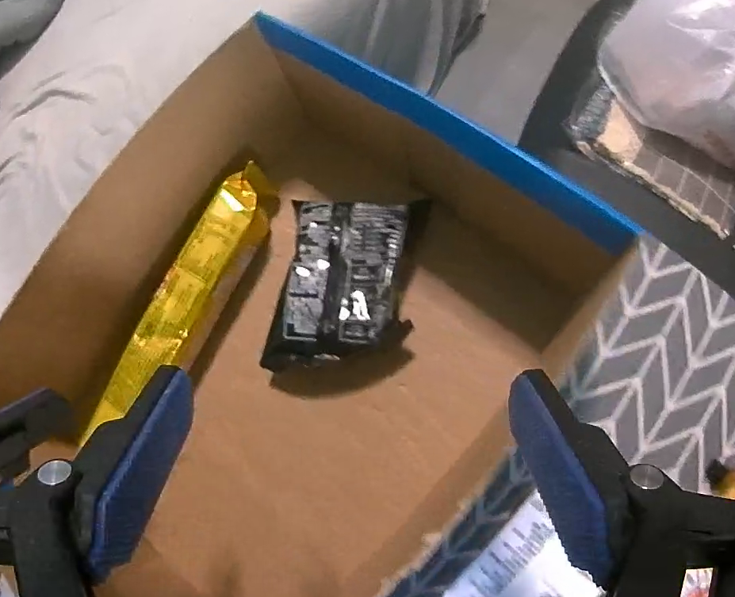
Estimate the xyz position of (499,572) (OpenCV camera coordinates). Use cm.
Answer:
(6.6, 13.7, 21.1)

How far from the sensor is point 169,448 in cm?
9.6

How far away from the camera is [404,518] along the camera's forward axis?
256mm

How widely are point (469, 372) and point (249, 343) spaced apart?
13.3 cm

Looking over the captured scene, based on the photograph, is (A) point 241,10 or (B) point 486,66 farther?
(B) point 486,66

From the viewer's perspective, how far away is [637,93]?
435 millimetres

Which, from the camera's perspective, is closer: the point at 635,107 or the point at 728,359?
the point at 728,359

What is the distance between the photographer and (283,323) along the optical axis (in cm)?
27.1

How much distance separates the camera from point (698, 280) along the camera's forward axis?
0.256 meters

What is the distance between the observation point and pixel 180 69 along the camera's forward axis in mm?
694

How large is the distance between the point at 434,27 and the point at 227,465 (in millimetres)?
1004

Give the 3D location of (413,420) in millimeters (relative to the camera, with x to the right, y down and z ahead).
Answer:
(26, 68, 268)

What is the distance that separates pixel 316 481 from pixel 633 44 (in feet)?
1.679

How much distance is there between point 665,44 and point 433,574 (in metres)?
0.505

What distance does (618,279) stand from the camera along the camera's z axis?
157 millimetres

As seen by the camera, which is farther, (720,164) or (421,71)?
(421,71)

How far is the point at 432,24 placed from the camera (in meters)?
0.948

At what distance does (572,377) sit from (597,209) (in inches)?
4.85

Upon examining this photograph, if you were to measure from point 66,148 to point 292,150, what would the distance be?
629mm

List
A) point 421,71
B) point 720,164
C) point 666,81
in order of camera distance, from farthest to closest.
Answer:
1. point 421,71
2. point 720,164
3. point 666,81

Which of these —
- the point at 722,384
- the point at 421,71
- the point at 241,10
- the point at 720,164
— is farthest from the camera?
the point at 421,71

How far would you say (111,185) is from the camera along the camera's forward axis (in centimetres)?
22.6

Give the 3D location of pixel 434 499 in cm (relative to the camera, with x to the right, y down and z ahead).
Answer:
(3.6, 10.7, 24.4)
